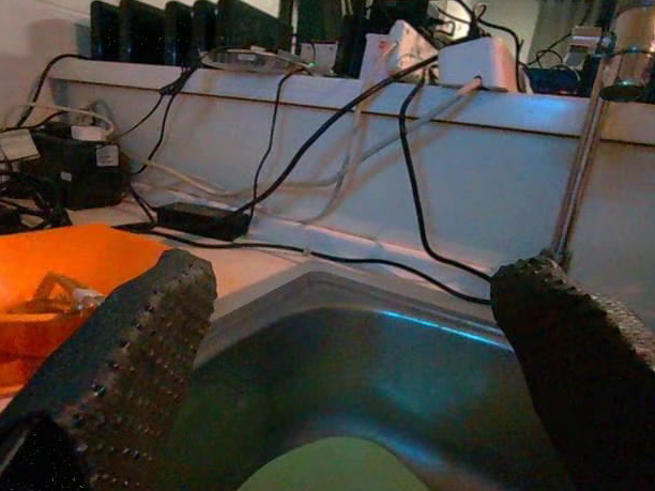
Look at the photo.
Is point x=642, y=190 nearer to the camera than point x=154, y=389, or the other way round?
Point x=154, y=389.
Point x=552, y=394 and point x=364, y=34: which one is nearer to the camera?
Point x=552, y=394.
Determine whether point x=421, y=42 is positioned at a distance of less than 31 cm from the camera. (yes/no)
No.
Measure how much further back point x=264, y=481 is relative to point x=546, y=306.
34.1 cm.
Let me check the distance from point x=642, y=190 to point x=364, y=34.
37.9 cm.
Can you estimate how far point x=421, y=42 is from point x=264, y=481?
52.1 cm.
